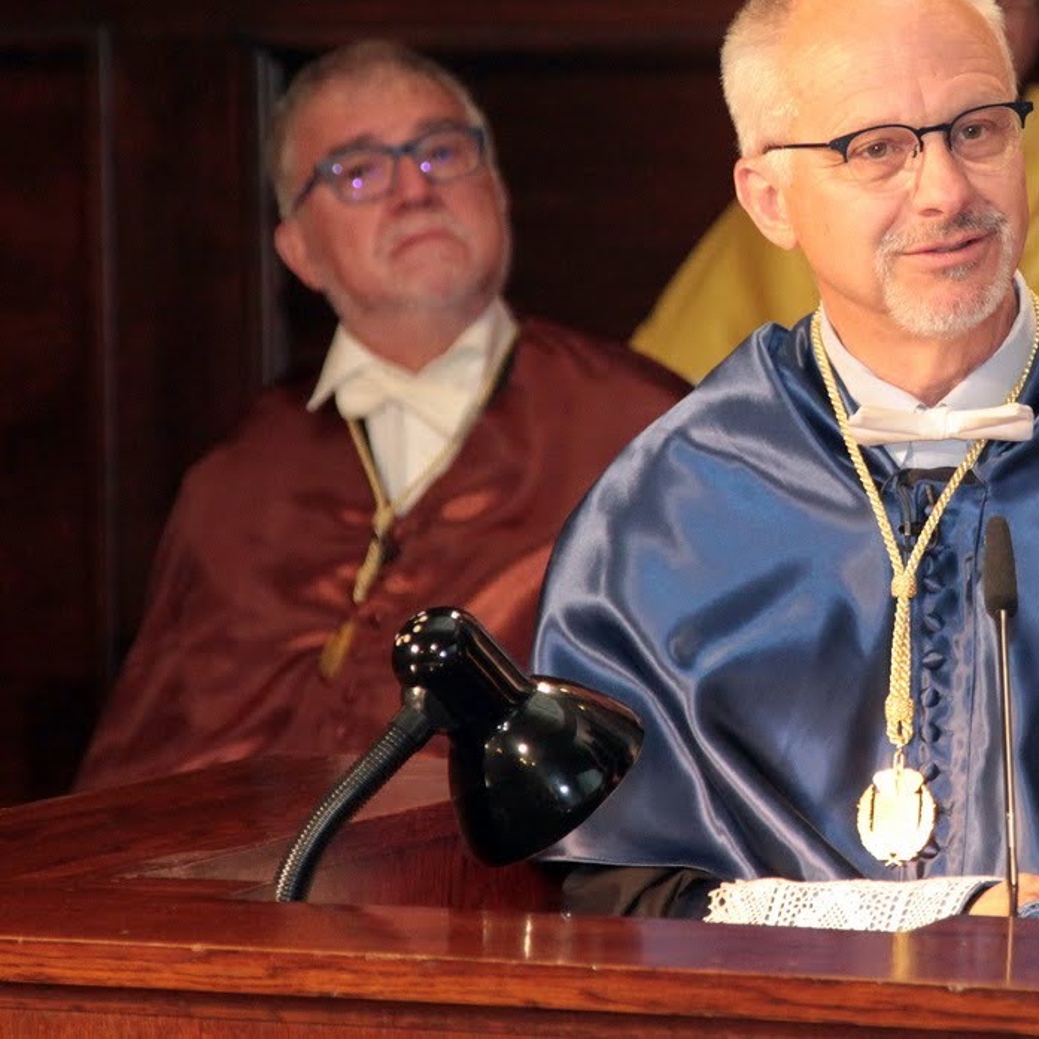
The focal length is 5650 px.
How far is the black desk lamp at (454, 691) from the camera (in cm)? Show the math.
Edge pixels: (443, 606), (291, 902)
Physical size parallel to the image plane ≈ 25.6 cm
Apparent size = sqrt((443 - 291)^2 + (902 - 606)^2) = 333 px
Depth = focal length * physical size / apparent size = 5650 * 25.6 / 333 = 434.4 cm
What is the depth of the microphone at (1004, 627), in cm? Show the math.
Edge pixels: (1004, 520), (1006, 915)
Physical size parallel to the image plane ≈ 28.9 cm
Apparent size = sqrt((1006 - 1004)^2 + (915 - 520)^2) = 395 px
Depth = focal length * physical size / apparent size = 5650 * 28.9 / 395 = 413.4 cm
